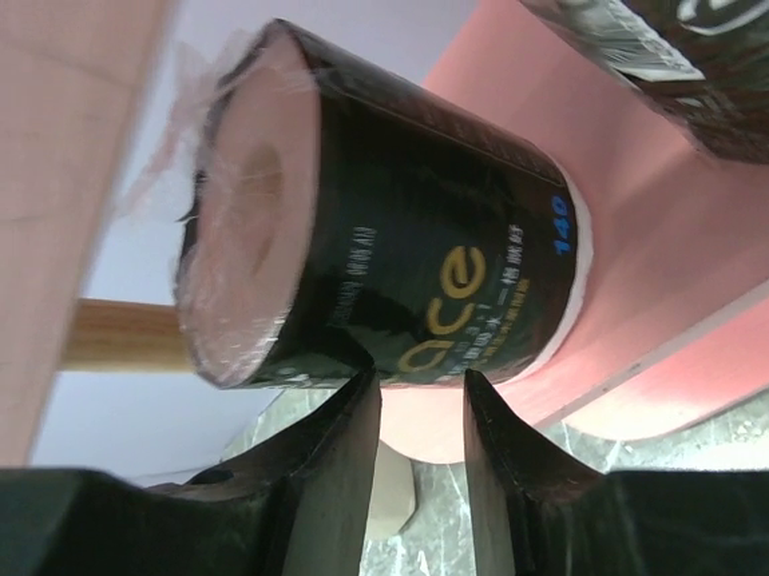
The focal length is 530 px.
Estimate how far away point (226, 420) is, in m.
0.836
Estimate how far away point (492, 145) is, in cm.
15.4
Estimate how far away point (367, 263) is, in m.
0.122
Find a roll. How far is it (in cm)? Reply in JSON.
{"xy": [369, 226], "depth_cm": 11.9}
